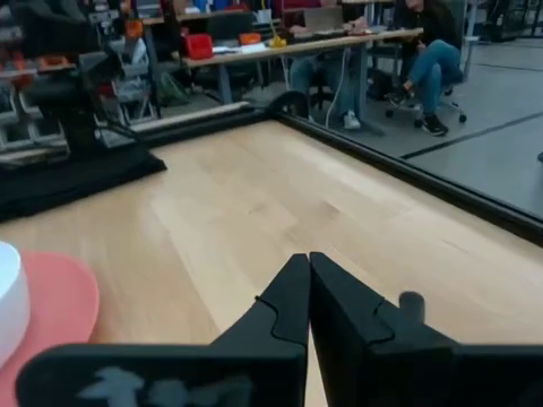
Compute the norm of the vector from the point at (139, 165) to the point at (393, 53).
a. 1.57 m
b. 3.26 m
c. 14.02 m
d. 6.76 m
b
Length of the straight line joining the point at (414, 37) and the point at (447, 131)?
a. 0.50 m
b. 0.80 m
b
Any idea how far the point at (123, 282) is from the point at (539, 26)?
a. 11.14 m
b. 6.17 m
b
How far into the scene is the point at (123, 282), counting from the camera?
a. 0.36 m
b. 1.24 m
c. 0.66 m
a
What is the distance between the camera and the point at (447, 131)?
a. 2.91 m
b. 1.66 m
a
